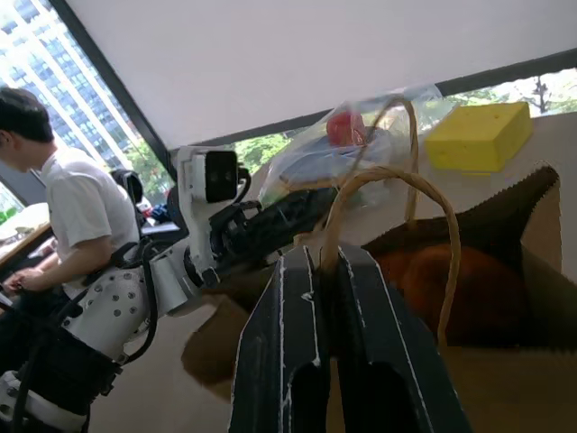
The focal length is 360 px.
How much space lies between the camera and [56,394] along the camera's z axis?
0.841 feet

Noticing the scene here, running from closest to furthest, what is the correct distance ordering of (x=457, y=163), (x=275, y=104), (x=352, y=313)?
(x=352, y=313)
(x=457, y=163)
(x=275, y=104)

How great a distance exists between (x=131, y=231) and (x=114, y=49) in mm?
535

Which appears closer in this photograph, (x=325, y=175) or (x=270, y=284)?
(x=270, y=284)

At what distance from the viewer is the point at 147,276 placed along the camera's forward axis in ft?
0.988

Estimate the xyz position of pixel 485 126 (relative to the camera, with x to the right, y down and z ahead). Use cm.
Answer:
(24.8, -11.2, 43.4)

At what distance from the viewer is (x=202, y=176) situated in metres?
0.271

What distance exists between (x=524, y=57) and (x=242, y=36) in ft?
1.873

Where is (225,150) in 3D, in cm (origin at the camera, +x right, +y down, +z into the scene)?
(-4.6, -5.3, 28.0)

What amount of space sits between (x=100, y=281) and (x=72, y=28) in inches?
38.49

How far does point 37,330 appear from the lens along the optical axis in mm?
264

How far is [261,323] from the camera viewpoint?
6.6 centimetres

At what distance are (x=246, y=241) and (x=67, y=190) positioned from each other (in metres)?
0.872

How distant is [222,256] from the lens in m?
0.283

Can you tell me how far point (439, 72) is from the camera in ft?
2.168

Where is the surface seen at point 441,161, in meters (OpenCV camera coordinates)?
(0.213, -0.075, 0.479)

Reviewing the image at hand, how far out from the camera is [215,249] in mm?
284

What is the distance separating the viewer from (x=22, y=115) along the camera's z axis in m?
1.011

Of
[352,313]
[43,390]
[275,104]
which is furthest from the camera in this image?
[275,104]

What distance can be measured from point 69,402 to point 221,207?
0.184m

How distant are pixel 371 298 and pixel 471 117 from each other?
48.1cm

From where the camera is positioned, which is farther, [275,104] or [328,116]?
[275,104]

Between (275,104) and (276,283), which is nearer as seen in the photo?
(276,283)
